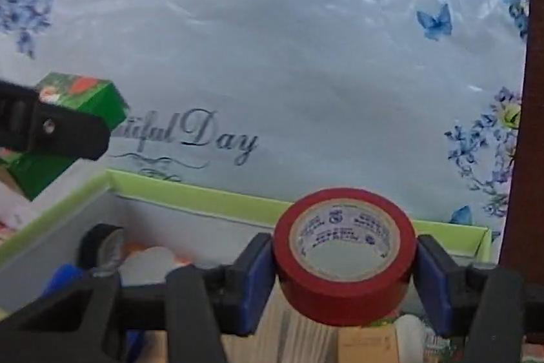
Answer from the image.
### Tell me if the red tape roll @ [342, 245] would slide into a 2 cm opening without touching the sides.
no

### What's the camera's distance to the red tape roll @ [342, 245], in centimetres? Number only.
13.4

